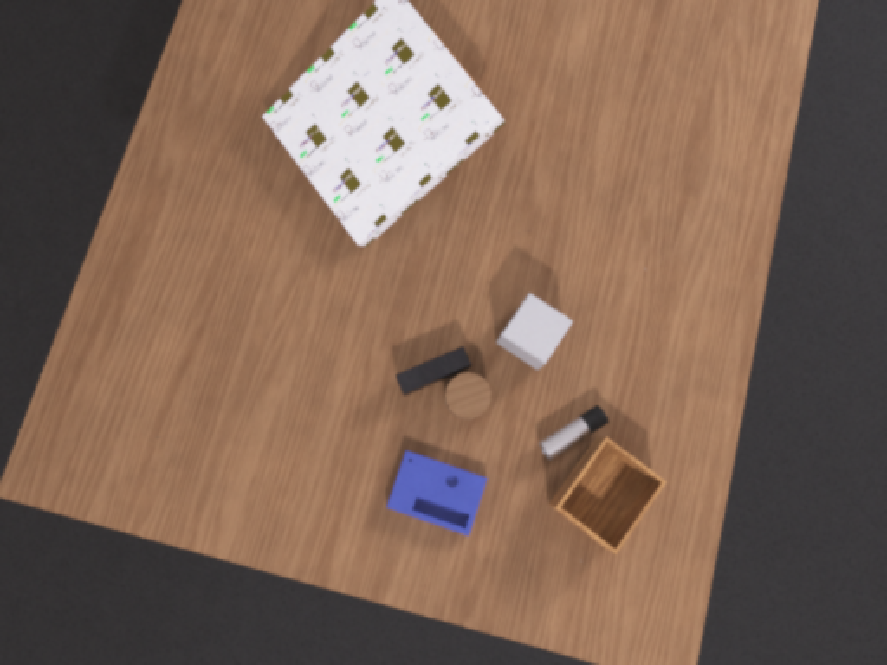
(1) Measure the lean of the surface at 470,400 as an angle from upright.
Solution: 90°
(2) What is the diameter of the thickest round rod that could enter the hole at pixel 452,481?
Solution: 0.5in
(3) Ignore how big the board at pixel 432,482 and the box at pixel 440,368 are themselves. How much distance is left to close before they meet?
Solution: 2.1in
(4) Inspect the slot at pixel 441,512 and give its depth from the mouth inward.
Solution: 0.4in
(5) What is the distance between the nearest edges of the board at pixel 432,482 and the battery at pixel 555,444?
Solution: 2.4in
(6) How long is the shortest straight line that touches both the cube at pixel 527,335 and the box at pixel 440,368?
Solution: 1.4in
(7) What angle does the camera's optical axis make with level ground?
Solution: 80°
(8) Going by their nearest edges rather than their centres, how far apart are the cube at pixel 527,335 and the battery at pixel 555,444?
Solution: 2.4in
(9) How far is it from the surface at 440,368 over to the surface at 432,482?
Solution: 4.4in
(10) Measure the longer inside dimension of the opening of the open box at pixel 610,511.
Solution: 3.0in
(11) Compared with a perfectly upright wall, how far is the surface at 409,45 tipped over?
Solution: 68°
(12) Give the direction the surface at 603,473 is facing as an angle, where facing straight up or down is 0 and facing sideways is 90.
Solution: 0°
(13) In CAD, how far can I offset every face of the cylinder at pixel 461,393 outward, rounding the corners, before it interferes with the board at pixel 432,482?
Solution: 1.8in
